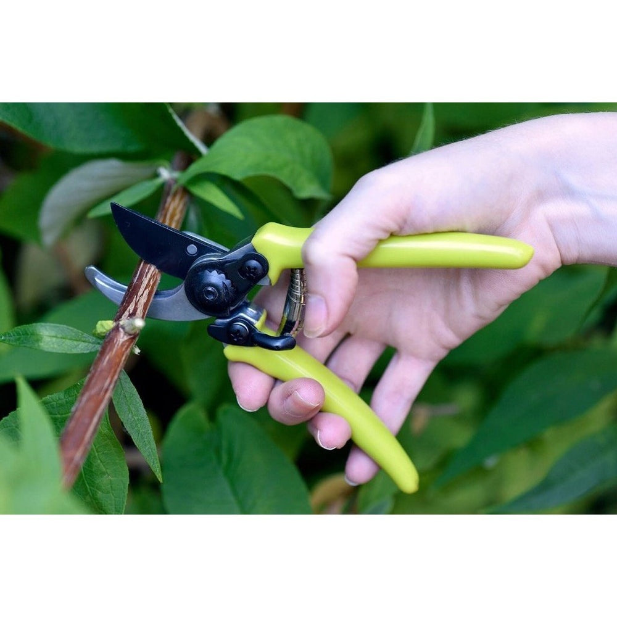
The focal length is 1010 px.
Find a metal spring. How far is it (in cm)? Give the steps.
Pixel: (294, 304)
Edges: (289, 335), (300, 268)
Size in pixels = √((300 - 289)² + (335 - 268)²) = 68 px
Real size ≈ 3.2 cm
Depth = focal length × real size / size in pixels = 1010 × 3.2 / 68 = 47.5 cm
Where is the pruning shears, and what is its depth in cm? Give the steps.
Pixel: (265, 265)
Edges: (86, 268), (527, 262)
Size in pixels = √((527 - 86)² + (268 - 262)²) = 441 px
Real size ≈ 20.5 cm
Depth = focal length × real size / size in pixels = 1010 × 20.5 / 441 = 47.0 cm
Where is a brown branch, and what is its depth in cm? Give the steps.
Pixel: (121, 331)
Edges: (63, 482), (205, 112)
Size in pixels = √((205 - 63)² + (482 - 112)²) = 396 px
Real size ≈ 16.4 cm
Depth = focal length × real size / size in pixels = 1010 × 16.4 / 396 = 41.8 cm
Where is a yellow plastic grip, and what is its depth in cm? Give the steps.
Pixel: (400, 250)
Edges: (252, 242), (533, 252)
Size in pixels = √((533 - 252)² + (252 - 242)²) = 281 px
Real size ≈ 12.6 cm
Depth = focal length × real size / size in pixels = 1010 × 12.6 / 281 = 45.3 cm
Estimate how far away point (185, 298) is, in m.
0.477
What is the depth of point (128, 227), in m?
0.463
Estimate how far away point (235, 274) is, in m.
0.470
